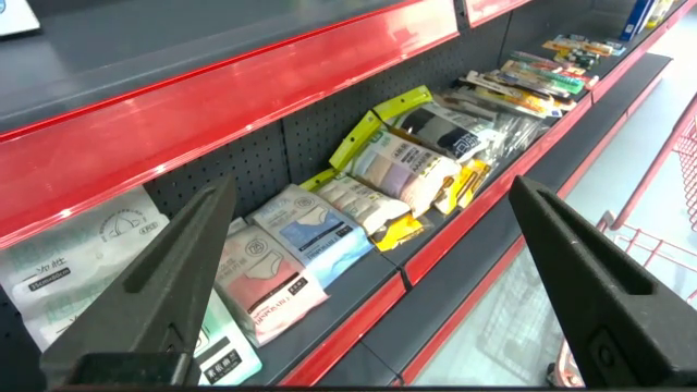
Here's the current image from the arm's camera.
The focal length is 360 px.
Question: Taking depth into account, what's the distance between the spot at x=602, y=149 and the spot at x=420, y=347 (inches)?
Answer: 50.9

Question: Distance of the spot at x=630, y=29 from the lens (inches)?
Answer: 51.9

Question: Please compute the straight-line distance between the spot at x=540, y=306 and the spot at x=268, y=20. Measure in inches.
Answer: 48.2

Question: How far into the scene is the spot at x=540, y=306, counting from the camera (inches)?
Answer: 45.5

Question: Does the spot at x=268, y=20 or the spot at x=602, y=149 sit farther from the camera?
Answer: spot at x=602, y=149

Question: What is the depth value of the spot at x=642, y=220 (inches)?
Answer: 56.4

Question: what is distance of the spot at x=420, y=347 to the camera
Measure in inches.
Answer: 36.8

